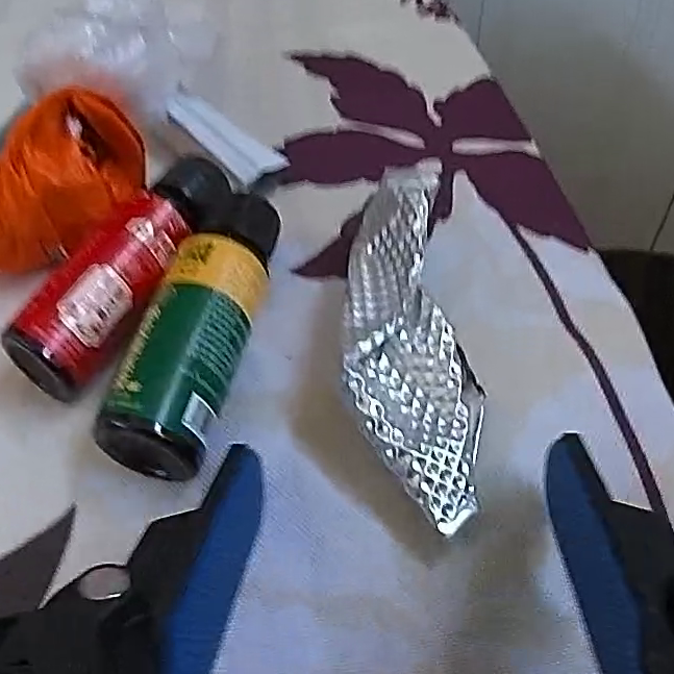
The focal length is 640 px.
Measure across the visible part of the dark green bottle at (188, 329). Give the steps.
Actual size ≈ 2.2 cm
Opposite edges: (144, 313), (243, 350)
Apparent size = √((243 - 144)² + (350 - 313)²) = 106 px
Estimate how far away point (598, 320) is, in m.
0.153
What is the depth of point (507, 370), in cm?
14.3
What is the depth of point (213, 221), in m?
0.146
